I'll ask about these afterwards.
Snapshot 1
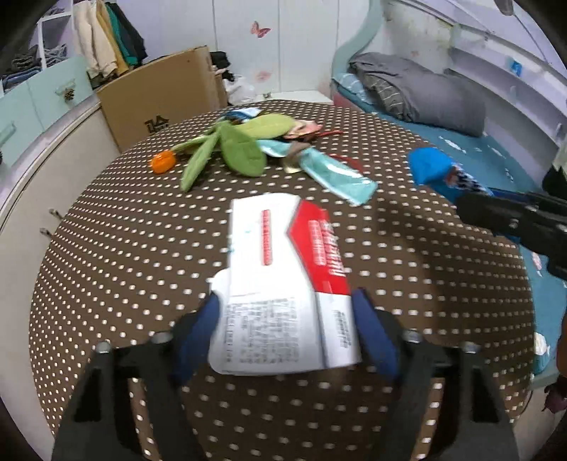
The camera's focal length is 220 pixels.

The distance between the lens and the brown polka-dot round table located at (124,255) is 148 millimeters.
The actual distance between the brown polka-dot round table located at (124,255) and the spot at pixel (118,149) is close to 905 millimeters.
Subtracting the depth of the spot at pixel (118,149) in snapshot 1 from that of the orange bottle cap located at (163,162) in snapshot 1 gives -487 millimeters.
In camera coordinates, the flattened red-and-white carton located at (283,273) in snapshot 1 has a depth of 111 millimeters.
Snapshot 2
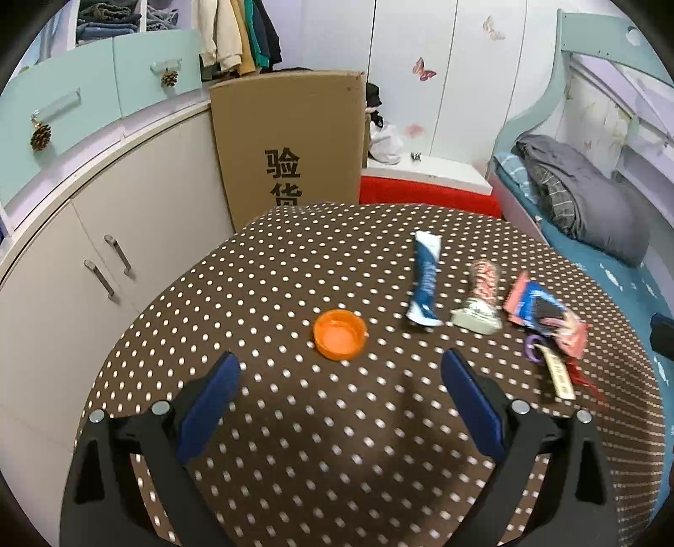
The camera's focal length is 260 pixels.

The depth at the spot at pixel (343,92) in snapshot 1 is 1197 millimeters.
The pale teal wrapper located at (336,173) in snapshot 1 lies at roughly 177 millimeters from the camera.
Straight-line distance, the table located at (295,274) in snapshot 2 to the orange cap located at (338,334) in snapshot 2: 64 millimeters.
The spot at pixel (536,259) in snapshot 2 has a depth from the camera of 224 millimeters.
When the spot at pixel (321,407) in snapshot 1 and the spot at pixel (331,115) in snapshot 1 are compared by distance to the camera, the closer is the spot at pixel (321,407) in snapshot 1.
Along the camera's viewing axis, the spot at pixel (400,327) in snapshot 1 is 74 millimeters out.
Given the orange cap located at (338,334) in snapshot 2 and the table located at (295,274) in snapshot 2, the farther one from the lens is the table.
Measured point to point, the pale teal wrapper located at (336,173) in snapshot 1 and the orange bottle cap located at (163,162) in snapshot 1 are 184 millimeters apart.
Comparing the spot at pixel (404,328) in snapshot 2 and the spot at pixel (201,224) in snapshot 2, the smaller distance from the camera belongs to the spot at pixel (404,328) in snapshot 2.
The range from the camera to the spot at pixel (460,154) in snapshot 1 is 763 millimeters.
